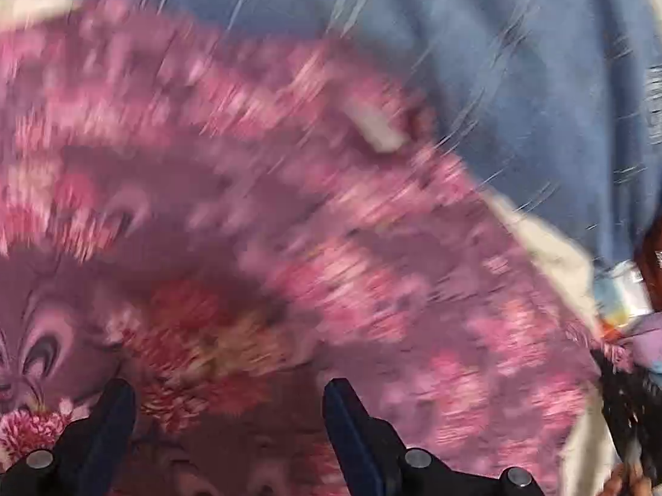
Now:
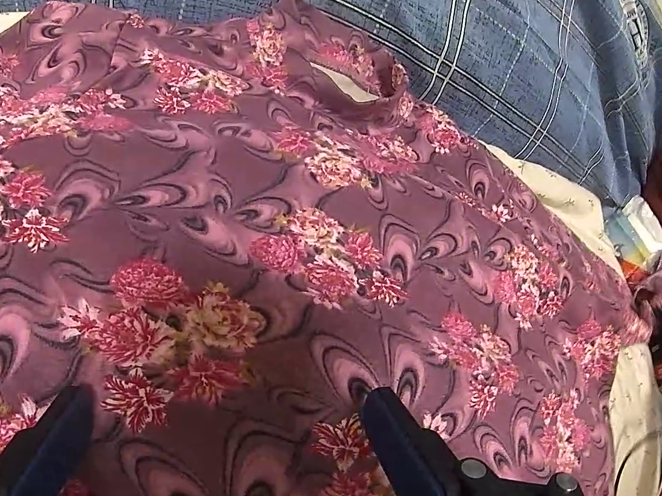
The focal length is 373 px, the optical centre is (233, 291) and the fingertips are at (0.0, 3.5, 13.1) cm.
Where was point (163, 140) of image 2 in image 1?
[204, 164]
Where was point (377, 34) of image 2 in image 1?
[411, 78]
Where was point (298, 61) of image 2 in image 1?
[332, 99]
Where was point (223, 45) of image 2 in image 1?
[265, 73]
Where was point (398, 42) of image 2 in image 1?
[430, 89]
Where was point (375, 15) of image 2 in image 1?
[414, 60]
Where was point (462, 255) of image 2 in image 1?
[462, 300]
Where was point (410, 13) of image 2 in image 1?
[446, 64]
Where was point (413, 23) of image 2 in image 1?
[446, 74]
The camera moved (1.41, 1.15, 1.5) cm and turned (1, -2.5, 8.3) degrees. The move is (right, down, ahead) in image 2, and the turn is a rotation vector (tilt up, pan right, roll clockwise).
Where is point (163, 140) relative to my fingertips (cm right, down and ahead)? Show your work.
Match in image 1: (204, 164)
Lens distortion: too large to triangulate
Estimated depth: about 13.6 cm
Right of the camera: about -2.7 cm
Down from the camera: about -6.0 cm
From the fingertips = (right, down, depth) - fingertips = (-2.7, -6.0, 13.6) - (0.0, 3.5, 13.1) = (-2.7, -9.5, 0.5) cm
Between the fingers? no
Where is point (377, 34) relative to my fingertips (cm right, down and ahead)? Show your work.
Match in image 1: (411, 78)
Lens distortion: too large to triangulate
Estimated depth: about 19.8 cm
Right of the camera: about 9.9 cm
Down from the camera: about -17.8 cm
From the fingertips = (right, down, depth) - fingertips = (9.9, -17.8, 19.8) - (0.0, 3.5, 13.1) = (9.9, -21.3, 6.7) cm
Between the fingers? no
